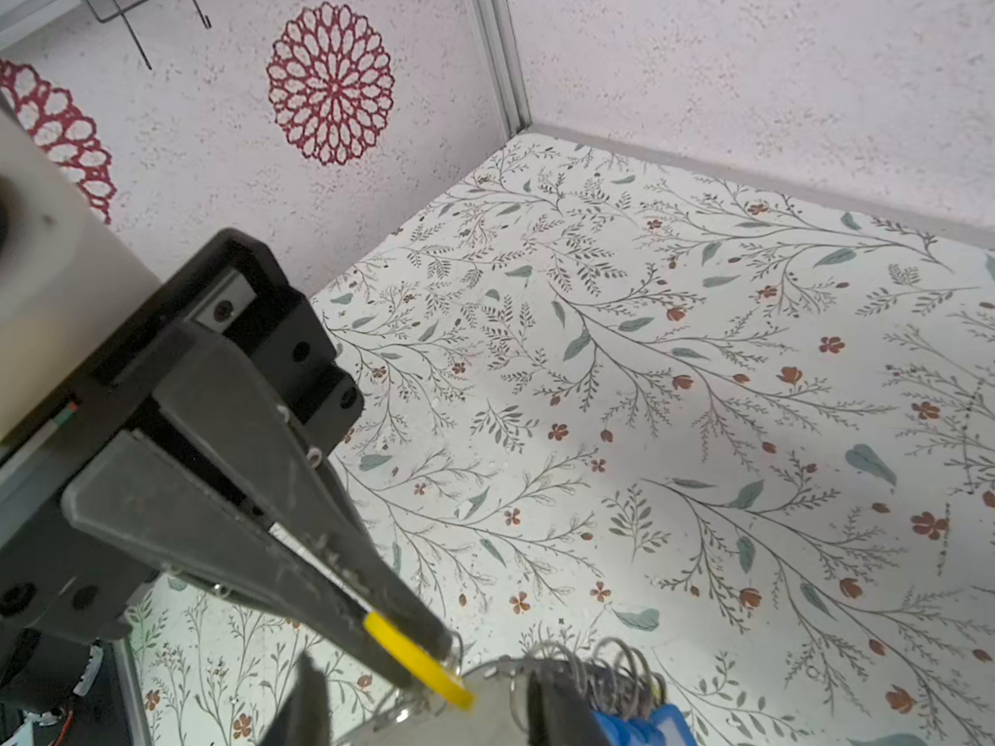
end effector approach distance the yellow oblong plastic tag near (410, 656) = 0.015 meters
